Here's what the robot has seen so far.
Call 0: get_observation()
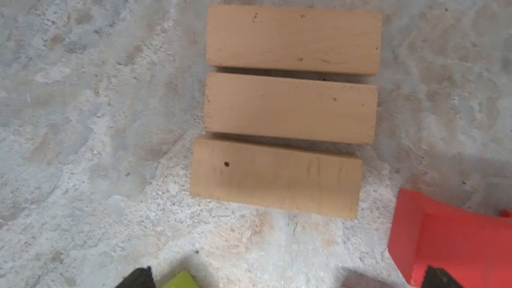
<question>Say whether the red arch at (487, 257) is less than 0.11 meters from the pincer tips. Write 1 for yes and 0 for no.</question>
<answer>1</answer>
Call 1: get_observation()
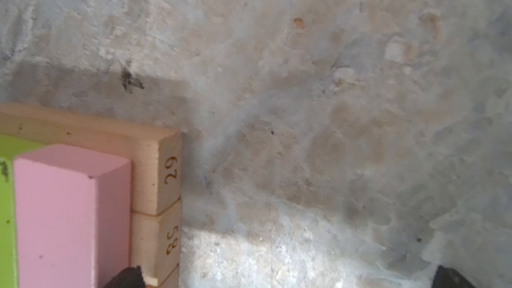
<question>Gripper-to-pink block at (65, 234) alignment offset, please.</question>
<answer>0.066 meters to the left and 0.015 meters up should do it.</answer>
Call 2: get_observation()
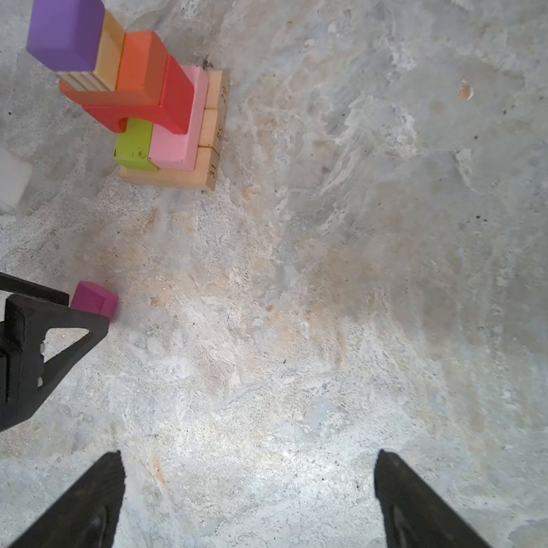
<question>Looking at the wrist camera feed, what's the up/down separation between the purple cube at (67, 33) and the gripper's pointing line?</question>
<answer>0.124 meters up.</answer>
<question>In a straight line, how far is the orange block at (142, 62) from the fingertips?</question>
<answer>Roughly 0.187 meters.</answer>
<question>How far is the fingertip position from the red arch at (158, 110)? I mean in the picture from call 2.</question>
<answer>Roughly 0.182 meters.</answer>
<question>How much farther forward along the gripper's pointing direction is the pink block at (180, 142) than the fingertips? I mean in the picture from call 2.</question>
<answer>It's 0.165 meters.</answer>
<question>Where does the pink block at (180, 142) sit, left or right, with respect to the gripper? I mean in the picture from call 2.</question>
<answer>The answer is left.</answer>
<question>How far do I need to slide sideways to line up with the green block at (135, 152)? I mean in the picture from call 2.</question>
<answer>About 0.076 meters to the left.</answer>
